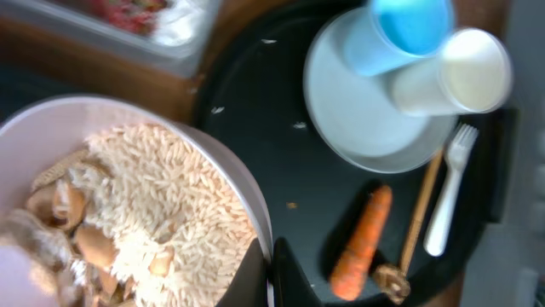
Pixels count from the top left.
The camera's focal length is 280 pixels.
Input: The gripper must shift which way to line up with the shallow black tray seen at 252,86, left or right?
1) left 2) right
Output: 1
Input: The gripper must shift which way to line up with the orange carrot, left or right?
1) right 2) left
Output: 1
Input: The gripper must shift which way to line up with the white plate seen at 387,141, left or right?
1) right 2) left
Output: 1
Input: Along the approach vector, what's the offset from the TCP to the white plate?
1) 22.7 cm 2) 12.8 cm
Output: 1
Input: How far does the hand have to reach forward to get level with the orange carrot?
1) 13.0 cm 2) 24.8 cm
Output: 1
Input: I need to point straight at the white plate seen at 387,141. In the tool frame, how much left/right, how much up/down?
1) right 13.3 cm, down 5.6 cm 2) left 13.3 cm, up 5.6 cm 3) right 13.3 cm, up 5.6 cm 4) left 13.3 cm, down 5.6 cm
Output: 1
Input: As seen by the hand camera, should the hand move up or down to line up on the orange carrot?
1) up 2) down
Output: 2
